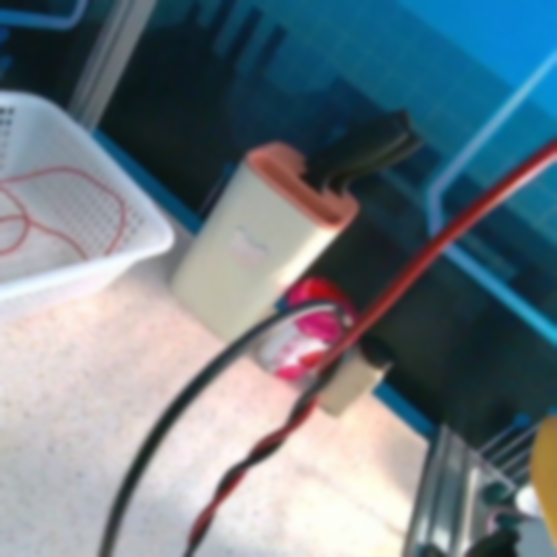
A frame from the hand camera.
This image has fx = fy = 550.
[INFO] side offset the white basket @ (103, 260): 14.0 cm left.
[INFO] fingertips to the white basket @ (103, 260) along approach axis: 36.1 cm.
